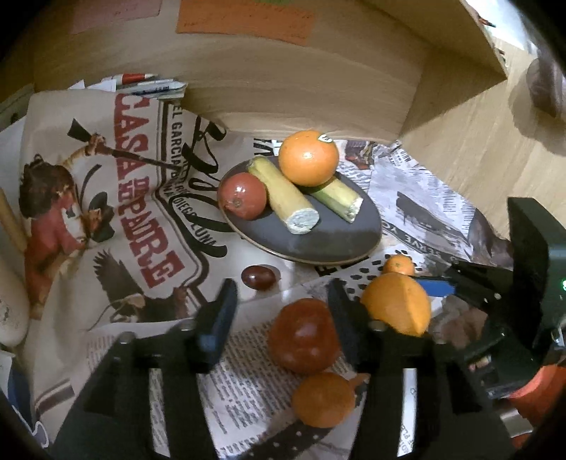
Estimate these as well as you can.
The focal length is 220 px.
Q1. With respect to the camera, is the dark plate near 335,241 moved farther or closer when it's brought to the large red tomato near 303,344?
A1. closer

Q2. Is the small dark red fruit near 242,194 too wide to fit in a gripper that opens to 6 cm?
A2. No

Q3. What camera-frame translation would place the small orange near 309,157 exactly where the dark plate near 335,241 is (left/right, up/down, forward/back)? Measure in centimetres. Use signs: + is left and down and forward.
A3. (-2.8, 8.4, 1.8)

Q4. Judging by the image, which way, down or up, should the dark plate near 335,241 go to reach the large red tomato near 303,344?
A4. down

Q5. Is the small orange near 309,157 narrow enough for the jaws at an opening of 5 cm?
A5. No

